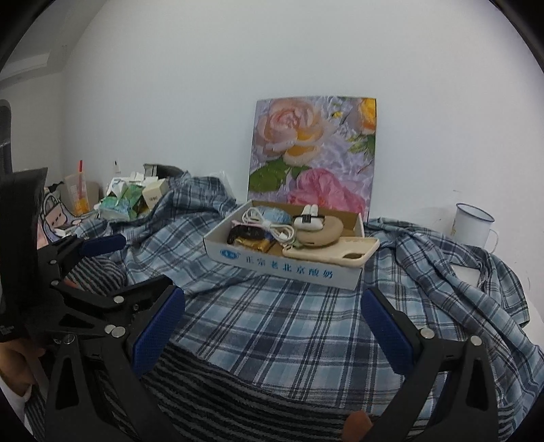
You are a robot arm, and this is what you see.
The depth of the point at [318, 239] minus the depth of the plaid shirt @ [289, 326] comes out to 10.3 cm.
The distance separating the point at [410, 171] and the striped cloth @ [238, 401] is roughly 52.3 cm.
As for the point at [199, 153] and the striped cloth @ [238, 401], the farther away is the point at [199, 153].
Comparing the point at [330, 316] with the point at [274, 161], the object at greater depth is the point at [274, 161].
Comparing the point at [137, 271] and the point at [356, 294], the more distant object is the point at [137, 271].
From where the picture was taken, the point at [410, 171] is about 40.1 cm away.
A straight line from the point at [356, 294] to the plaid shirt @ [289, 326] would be 10.1 cm long.
